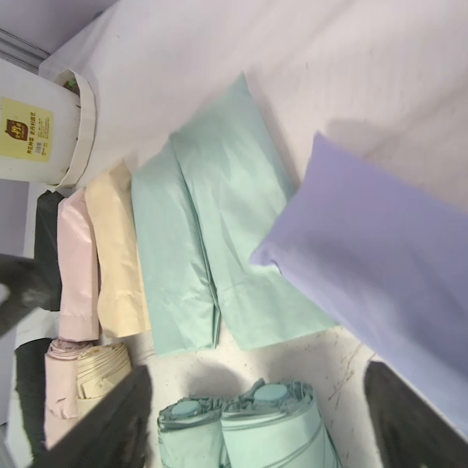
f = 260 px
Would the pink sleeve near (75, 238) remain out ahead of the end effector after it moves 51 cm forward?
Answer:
No
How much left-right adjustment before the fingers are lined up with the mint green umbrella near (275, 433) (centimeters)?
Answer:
0.9 cm right
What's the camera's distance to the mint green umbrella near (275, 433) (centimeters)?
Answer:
13.5 cm
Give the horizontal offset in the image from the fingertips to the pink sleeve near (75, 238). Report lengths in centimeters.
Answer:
23.0 cm left
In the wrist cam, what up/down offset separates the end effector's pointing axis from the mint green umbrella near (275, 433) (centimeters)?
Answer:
6.0 cm down
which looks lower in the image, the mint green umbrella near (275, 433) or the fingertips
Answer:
The mint green umbrella near (275, 433)
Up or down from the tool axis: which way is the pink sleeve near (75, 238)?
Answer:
Down
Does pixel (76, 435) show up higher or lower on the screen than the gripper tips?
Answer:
Lower
